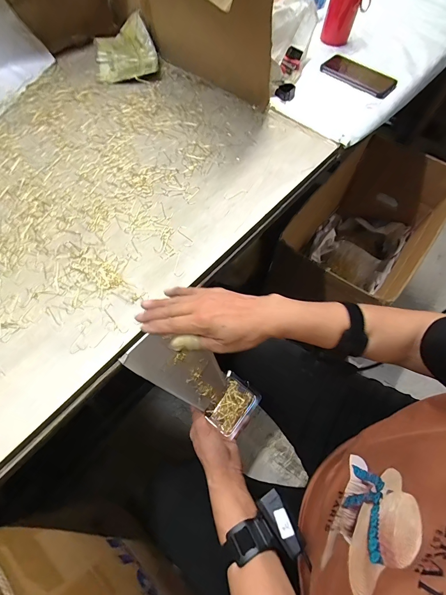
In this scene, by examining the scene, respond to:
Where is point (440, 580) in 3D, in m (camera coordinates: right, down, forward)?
(0.141, 0.183, 0.191)

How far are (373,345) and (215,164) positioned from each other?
1.337 feet

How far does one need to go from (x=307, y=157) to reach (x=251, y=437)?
2.884ft

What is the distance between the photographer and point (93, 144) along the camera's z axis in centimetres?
56.5

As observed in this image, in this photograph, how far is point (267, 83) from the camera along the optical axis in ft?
1.849

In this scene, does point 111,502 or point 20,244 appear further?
point 111,502

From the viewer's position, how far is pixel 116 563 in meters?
0.480

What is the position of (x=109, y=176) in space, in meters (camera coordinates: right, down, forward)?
(-0.204, -0.218, 0.530)

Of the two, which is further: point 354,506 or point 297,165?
point 297,165

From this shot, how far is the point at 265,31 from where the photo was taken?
1.597 feet

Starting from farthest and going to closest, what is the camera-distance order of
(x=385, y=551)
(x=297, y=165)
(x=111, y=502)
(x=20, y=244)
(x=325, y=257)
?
(x=325, y=257), (x=111, y=502), (x=297, y=165), (x=20, y=244), (x=385, y=551)

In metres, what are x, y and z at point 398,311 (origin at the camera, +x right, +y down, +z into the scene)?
(0.224, 0.018, 0.377)

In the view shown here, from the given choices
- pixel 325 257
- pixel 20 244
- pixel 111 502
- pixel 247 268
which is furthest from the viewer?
pixel 325 257

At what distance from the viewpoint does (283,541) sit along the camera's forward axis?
353mm

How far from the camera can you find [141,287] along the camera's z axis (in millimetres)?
423

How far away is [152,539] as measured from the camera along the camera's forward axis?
27.27 inches

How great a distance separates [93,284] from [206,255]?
170 mm

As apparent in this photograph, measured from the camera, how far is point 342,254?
1224 millimetres

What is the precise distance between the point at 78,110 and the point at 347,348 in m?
0.688

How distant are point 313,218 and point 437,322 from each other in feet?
3.748

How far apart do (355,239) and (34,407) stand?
1.245m

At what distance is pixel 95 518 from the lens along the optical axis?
68.1 cm

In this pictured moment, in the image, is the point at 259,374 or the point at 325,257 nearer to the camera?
the point at 259,374
